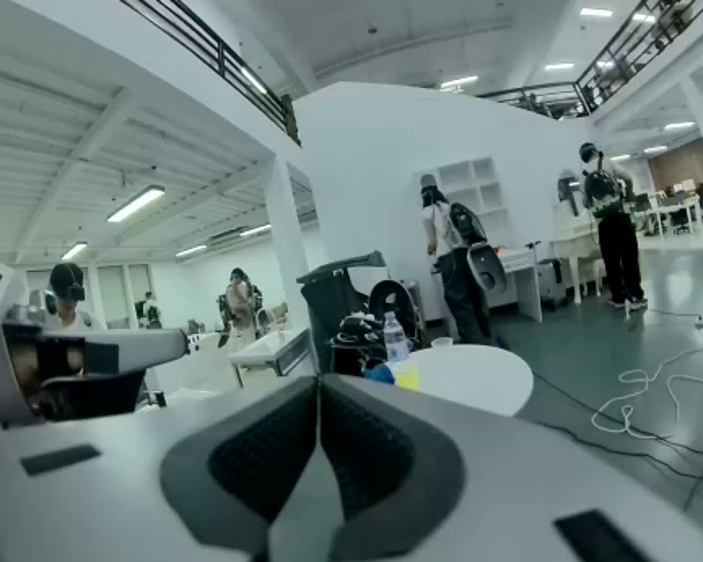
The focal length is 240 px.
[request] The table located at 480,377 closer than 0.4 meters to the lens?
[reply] No
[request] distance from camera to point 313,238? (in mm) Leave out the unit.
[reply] 5471
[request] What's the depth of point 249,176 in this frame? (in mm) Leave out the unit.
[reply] 2799
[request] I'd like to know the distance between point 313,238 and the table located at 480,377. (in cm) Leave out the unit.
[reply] 513.1
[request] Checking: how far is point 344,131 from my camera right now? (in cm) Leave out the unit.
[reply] 293.0
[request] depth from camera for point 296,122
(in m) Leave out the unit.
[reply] 3.070
